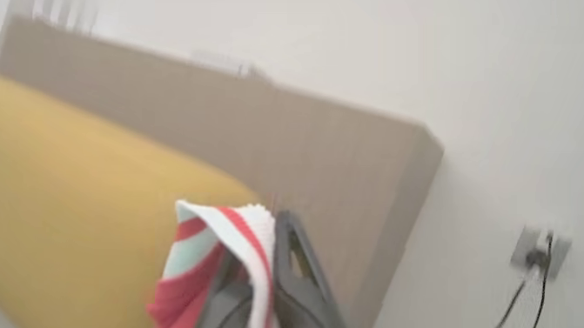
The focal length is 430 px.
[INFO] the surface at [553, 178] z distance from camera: 86 centimeters.
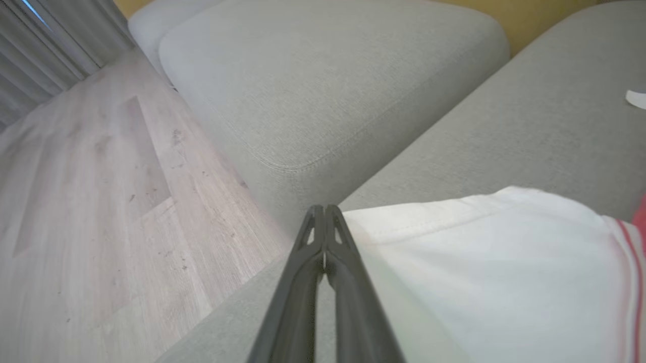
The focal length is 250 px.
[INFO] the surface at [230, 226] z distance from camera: 74 centimeters.
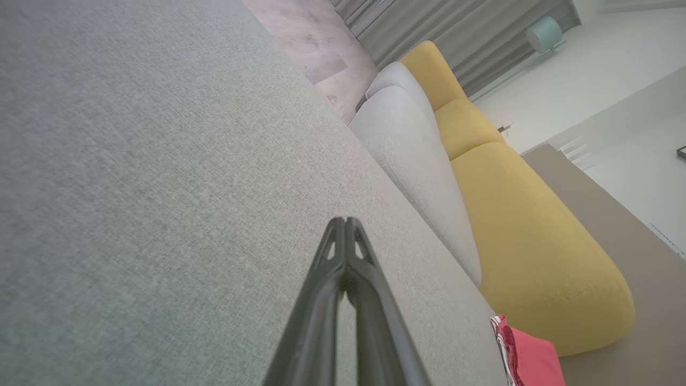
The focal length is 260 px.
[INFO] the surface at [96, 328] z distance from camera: 10 centimeters.
